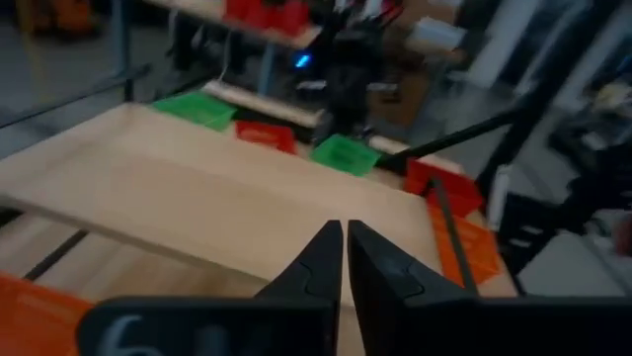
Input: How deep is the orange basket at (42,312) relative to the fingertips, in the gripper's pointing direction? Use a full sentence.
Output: The along-axis distance from the fingertips to the orange basket at (42,312) works out to 0.140 m.
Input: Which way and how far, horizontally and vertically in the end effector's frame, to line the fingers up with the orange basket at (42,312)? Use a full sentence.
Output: The gripper should go 0.270 m to the left and 0.163 m down.
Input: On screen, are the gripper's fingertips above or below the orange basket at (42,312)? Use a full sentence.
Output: In the image, the gripper's fingertips are above the orange basket at (42,312).
